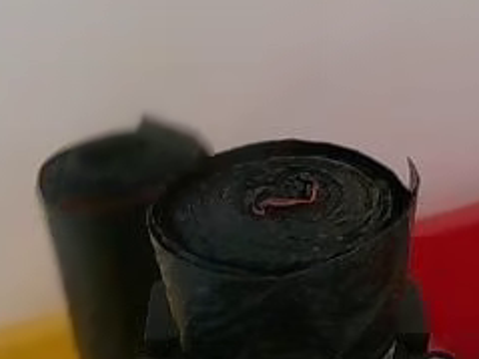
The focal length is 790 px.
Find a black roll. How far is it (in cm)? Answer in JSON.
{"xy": [283, 239], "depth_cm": 14.5}
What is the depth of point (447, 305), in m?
0.376
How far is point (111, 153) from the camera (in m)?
0.221
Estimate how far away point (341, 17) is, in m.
0.344
